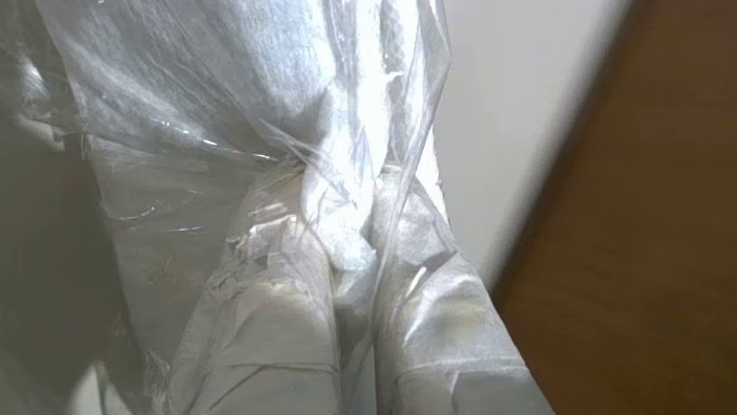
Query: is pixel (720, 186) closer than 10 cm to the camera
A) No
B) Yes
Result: A
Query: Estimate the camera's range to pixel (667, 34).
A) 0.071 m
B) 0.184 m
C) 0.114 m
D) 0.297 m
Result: D
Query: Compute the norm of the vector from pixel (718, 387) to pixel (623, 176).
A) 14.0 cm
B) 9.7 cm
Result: B
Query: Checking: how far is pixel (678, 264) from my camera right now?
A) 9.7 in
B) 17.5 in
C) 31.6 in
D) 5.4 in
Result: A
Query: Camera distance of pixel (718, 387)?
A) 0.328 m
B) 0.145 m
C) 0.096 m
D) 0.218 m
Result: D
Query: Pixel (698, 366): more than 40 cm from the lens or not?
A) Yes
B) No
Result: B
